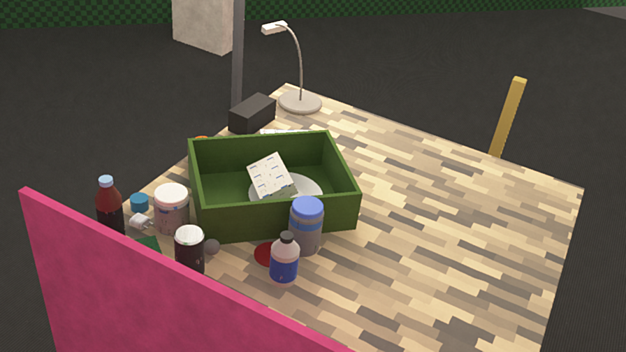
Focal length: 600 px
As the crow flies, the jar @ [307, 223] to the can @ [190, 247] is 0.27 m.
As the crow flies, point [260, 103] to the cylinder @ [139, 202] is 0.56 m.
As the crow flies, point [18, 243] to the bottle @ [284, 260] is 1.44 m.
As the crow flies, point [281, 142] to point [345, 286] is 0.49 m.
As the crow flies, point [541, 299] to point [417, 205] is 0.41 m.
The bottle @ [284, 260] appears at a camera distance of 1.33 m.
Comparing how far point [260, 103] and the can @ [190, 247] are from the camera, the nearer is the can @ [190, 247].
